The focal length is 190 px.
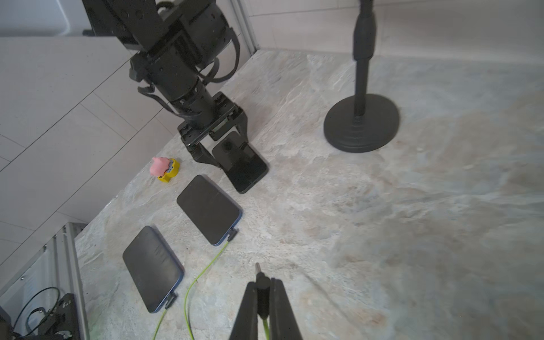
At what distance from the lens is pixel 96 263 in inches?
15.81

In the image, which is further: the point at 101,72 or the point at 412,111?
the point at 101,72

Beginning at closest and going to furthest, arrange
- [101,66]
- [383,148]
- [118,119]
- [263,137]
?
[383,148], [263,137], [101,66], [118,119]

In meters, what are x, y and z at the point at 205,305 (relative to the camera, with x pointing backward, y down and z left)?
(-0.277, 0.169, 0.084)

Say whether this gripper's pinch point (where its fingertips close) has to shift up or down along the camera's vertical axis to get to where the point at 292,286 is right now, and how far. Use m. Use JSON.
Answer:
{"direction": "down", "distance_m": 0.078}

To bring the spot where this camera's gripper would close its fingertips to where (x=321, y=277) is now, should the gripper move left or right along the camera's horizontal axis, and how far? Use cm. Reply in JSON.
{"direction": "right", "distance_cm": 6.8}

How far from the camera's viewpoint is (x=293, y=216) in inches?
11.61

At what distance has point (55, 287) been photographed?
0.399 metres

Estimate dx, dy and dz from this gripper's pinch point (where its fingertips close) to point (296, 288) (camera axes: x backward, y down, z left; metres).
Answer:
(-0.151, 0.078, -0.038)

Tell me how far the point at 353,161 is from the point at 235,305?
0.872 feet

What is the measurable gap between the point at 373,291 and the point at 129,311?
373 millimetres

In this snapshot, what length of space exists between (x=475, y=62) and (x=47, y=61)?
77.2cm

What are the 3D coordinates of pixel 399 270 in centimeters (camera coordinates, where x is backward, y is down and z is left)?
(-21.7, 9.6, -15.5)

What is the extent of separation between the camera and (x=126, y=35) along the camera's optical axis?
0.219 m

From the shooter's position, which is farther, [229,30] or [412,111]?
[412,111]

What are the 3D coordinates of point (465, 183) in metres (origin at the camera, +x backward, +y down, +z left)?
(-0.236, 0.003, -0.251)

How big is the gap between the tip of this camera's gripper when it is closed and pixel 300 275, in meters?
0.176

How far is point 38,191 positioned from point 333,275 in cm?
66.5

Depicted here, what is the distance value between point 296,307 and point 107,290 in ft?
1.170

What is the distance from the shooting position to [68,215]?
512 mm

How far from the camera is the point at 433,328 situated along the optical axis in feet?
0.608

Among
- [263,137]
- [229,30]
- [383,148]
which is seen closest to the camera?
[229,30]

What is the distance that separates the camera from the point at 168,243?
0.359 m

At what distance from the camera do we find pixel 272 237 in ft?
0.954

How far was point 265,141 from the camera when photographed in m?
0.398

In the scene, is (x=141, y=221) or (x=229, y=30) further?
(x=141, y=221)

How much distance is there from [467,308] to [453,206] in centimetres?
10.1
